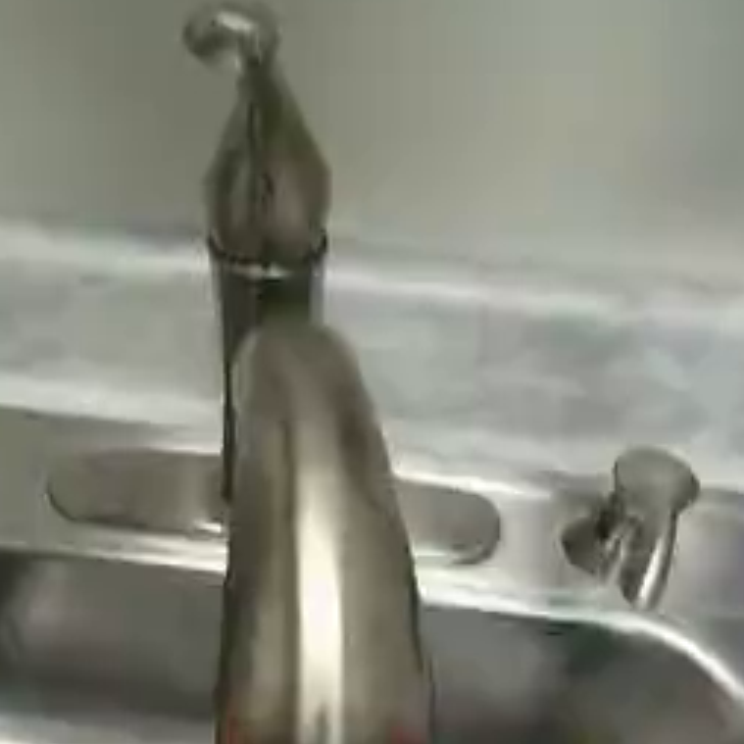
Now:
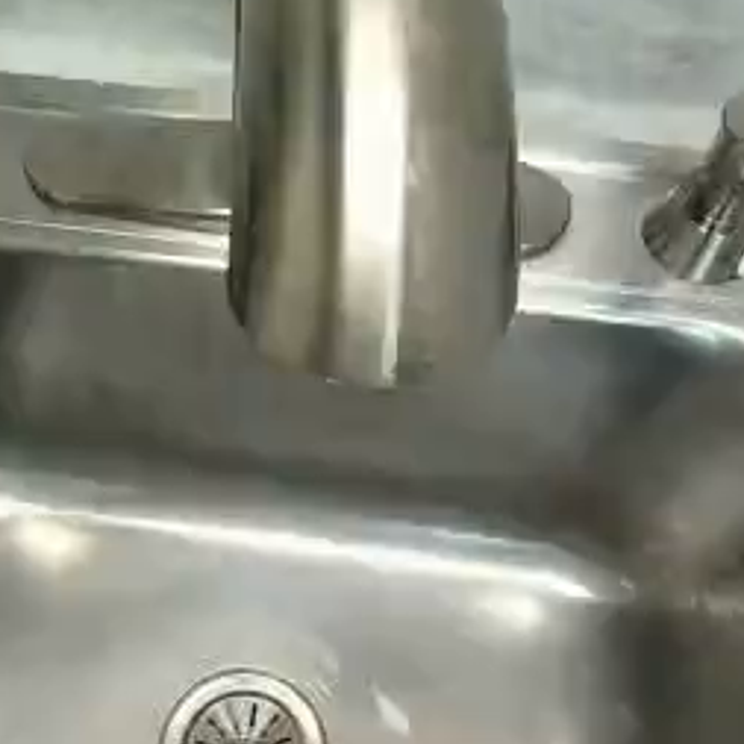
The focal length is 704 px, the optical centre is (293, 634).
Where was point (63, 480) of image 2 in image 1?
[53, 724]
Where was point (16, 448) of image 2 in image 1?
[15, 696]
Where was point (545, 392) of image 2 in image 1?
[493, 665]
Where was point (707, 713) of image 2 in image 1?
out of view
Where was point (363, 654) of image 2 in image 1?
out of view
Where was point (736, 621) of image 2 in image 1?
out of view
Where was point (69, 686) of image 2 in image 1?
out of view
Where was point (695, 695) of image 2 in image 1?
out of view
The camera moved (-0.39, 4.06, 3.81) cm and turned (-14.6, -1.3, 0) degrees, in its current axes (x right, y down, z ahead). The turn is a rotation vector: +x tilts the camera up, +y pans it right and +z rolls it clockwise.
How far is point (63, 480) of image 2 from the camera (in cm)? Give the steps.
Match in image 1: (53, 724)
Lens distortion: small
With the camera's turn undone = (53, 724) rotated by (14.6, 1.3, 0) degrees = (71, 544)
Parallax in y = 544 − 480 = 64 px
Pixels from centre = 544 − 634 = -90 px
Depth = (focal length × move down − pixels from centre × move ahead) ÷ parallax = (704 × 4.06 − (-90) × 3.81) ÷ 64 = (2858.24 − (-342.9)) ÷ 64 = 3201.14 ÷ 64 = 50.0 cm
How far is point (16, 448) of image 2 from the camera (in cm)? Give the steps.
Match in image 1: (15, 696)
Lens distortion: small
With the camera's turn undone = (15, 696) rotated by (14.6, 1.3, 0) degrees = (31, 516)
Parallax in y = 516 − 448 = 68 px
Pixels from centre = 516 − 634 = -118 px
Depth = (focal length × move down − pixels from centre × move ahead) ÷ parallax = (704 × 4.06 − (-118) × 3.81) ÷ 68 = (2858.24 − (-449.58)) ÷ 68 = 3307.82 ÷ 68 = 48.6 cm
